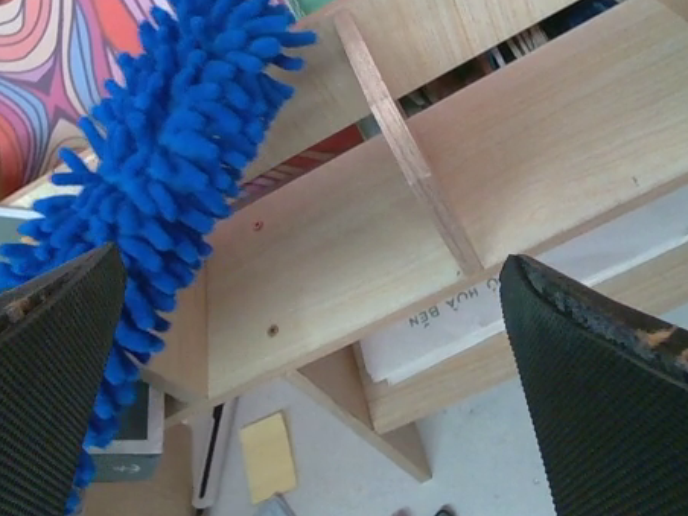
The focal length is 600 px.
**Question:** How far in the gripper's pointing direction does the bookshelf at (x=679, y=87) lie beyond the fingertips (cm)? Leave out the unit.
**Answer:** 19

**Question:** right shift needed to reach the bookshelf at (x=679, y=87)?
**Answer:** yes

